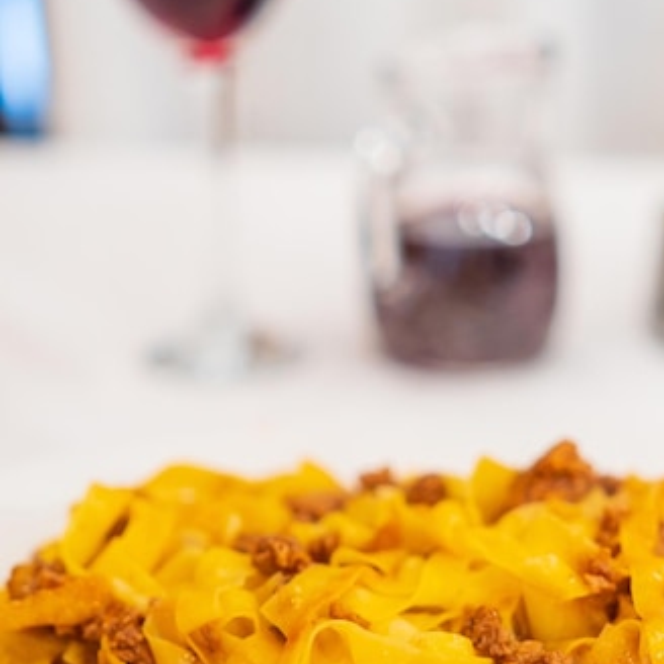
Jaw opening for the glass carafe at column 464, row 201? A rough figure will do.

Just about 8 centimetres.

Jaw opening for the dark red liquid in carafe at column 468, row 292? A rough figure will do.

Just about 8 centimetres.

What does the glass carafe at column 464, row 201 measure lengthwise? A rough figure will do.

I'd say 15 centimetres.

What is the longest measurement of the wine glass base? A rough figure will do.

It comes to about 7 centimetres.

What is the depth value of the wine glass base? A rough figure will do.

Close to 105 centimetres.

